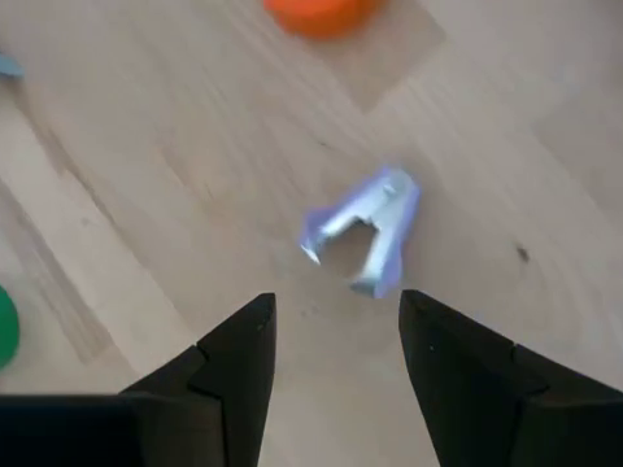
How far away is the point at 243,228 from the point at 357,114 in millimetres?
78

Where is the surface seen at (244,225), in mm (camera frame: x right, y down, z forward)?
(-34, -4, 210)

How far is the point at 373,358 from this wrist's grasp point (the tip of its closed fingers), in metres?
0.10

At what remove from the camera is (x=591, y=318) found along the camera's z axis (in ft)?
0.57

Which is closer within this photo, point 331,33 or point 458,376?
point 458,376

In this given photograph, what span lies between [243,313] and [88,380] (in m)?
0.20

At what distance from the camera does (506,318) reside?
181mm

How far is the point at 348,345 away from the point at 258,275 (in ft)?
0.18

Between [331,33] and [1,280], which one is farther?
[1,280]

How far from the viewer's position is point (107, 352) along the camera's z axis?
237 mm

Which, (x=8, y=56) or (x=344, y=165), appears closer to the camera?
(x=344, y=165)

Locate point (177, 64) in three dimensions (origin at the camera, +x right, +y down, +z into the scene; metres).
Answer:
(-0.070, -0.088, 0.215)

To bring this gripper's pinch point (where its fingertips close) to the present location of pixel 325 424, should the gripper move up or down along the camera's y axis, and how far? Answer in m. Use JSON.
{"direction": "down", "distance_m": 0.075}

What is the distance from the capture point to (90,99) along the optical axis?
0.23 m

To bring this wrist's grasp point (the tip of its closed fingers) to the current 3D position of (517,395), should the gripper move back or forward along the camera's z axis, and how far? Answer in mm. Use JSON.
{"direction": "back", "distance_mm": 51}

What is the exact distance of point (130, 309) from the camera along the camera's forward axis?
23.1 centimetres

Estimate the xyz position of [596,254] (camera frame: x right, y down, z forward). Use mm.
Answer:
(115, 9, 172)

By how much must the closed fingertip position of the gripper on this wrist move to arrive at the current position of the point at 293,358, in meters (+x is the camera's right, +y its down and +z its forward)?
(-0.015, 0.043, 0.098)

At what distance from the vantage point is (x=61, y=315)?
244 mm

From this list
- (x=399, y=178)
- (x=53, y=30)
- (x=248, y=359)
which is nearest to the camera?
(x=248, y=359)

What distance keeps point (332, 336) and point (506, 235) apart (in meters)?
0.09

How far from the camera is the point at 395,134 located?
189 mm

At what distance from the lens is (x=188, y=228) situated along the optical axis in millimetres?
218

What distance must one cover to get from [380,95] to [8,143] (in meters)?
0.22

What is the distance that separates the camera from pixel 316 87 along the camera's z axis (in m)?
0.20

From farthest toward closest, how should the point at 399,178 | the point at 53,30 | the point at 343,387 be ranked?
the point at 53,30 → the point at 343,387 → the point at 399,178

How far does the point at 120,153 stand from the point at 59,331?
0.12m
